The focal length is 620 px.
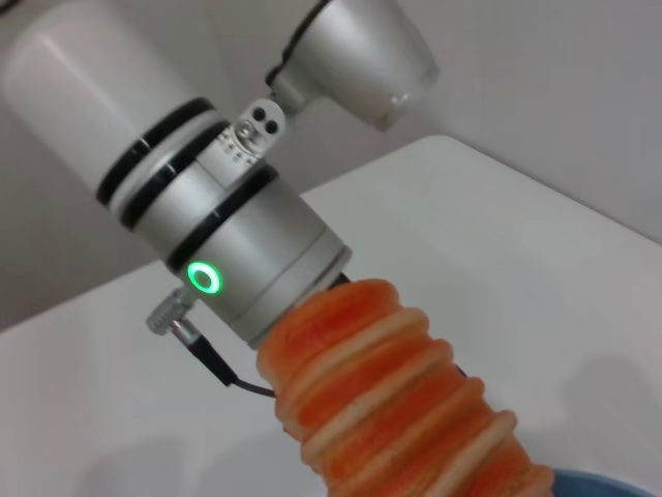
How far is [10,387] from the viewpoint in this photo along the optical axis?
527 mm

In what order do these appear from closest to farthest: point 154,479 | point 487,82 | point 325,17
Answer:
point 325,17
point 154,479
point 487,82

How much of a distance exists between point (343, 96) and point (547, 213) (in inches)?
15.21

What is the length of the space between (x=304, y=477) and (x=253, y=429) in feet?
0.19

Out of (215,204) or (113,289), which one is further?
(113,289)

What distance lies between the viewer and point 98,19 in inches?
9.25

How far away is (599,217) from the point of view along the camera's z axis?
0.53 m

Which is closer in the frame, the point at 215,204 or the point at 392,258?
the point at 215,204

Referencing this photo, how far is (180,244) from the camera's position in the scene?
0.24m

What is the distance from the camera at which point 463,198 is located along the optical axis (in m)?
0.60

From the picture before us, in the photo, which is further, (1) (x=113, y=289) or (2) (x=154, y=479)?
(1) (x=113, y=289)

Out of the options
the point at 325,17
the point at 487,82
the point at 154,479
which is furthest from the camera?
the point at 487,82

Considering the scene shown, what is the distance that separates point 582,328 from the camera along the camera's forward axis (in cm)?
43.9

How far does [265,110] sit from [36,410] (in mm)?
384

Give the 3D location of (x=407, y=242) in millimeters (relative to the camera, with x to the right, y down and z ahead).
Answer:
(62, -6, 565)

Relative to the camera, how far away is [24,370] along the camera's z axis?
542 millimetres

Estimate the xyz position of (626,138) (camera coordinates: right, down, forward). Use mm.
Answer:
(214, -83, 470)

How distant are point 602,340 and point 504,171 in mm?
238

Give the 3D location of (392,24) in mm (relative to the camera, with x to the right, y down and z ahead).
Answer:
(18, -74, 207)

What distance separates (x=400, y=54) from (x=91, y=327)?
45.4cm

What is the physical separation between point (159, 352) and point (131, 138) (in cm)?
32.2

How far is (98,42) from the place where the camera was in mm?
232

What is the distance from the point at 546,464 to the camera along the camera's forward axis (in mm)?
363
